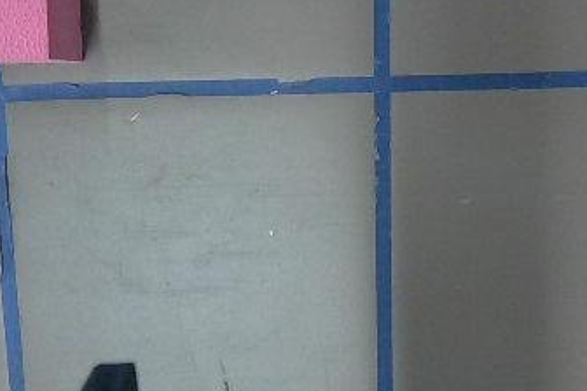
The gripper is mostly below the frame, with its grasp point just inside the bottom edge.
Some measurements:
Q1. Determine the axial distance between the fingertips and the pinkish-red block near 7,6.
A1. The fingertips would come level with the pinkish-red block near 7,6 after a forward move of 11.8 inches.

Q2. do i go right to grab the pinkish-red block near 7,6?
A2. No

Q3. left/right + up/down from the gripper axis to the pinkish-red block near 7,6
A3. The sideways and vertical offset from the gripper's axis to the pinkish-red block near 7,6 is 7.5 inches left and 2.8 inches up.

